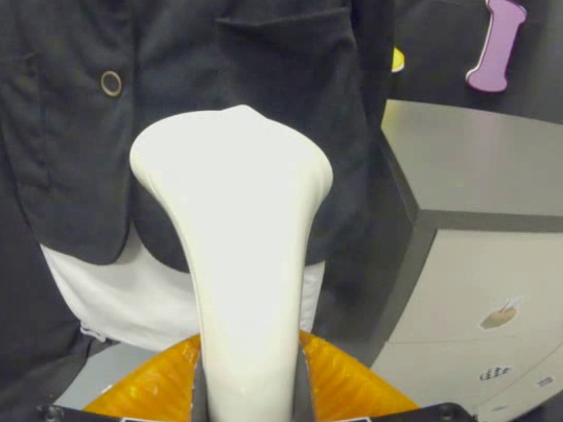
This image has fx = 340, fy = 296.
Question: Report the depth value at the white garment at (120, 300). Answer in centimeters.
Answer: 34.8 cm or so.

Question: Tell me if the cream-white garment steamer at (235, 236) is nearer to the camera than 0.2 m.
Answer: Yes

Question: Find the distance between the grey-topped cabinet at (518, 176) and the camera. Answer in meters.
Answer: It's roughly 0.239 m from the lens.

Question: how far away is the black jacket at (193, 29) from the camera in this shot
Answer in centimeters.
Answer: It's about 20.7 cm away.

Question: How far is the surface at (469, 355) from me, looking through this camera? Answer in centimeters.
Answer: The surface at (469, 355) sits about 29.0 cm away.

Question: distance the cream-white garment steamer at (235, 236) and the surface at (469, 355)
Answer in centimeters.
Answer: About 32.7 cm apart.

